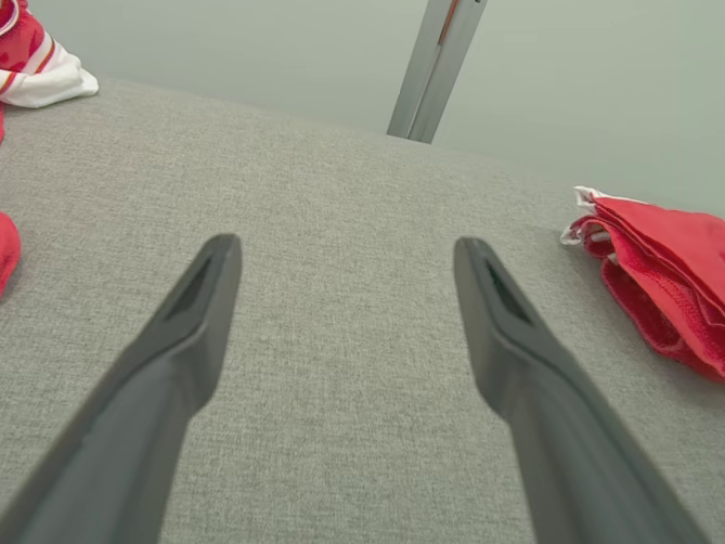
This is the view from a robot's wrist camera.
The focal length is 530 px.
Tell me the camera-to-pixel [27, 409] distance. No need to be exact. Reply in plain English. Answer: Estimated at 0.19 metres.
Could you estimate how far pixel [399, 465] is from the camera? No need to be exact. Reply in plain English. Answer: It's 0.22 metres away.
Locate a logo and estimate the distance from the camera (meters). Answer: There isn't a logo in this view.
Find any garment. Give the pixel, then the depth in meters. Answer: [720, 296], 0.28 metres
